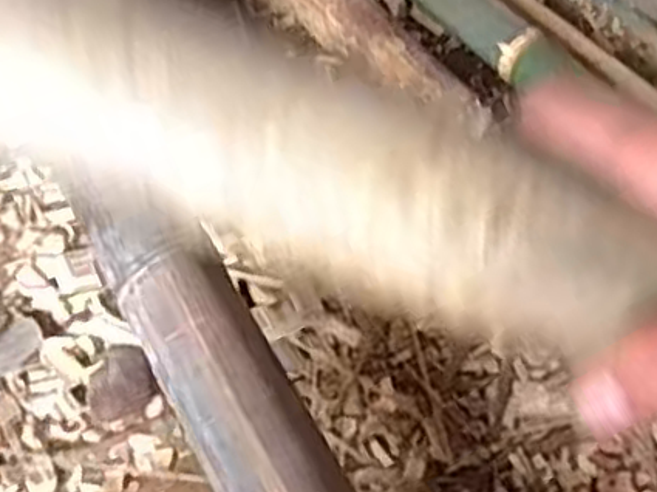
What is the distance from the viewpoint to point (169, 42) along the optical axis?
0.902 ft

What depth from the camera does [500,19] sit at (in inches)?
33.78

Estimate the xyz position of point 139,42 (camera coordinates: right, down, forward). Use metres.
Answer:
(-0.053, -0.059, 0.277)

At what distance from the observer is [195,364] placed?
58.2cm

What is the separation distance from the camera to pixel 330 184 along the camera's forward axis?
0.275 metres

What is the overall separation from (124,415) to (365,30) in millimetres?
379

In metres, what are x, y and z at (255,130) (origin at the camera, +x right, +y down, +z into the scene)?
(-0.020, -0.033, 0.274)

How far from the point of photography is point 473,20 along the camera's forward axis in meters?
0.868

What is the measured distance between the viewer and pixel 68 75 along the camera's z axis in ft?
0.923

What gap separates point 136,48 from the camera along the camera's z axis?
0.277 metres

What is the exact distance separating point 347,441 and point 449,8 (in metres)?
0.416

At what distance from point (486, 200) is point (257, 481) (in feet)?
1.067

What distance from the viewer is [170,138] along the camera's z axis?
0.926 feet

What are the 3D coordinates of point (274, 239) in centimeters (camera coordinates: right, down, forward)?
(-1.5, -0.3, 28.8)

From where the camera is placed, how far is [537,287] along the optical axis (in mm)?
276
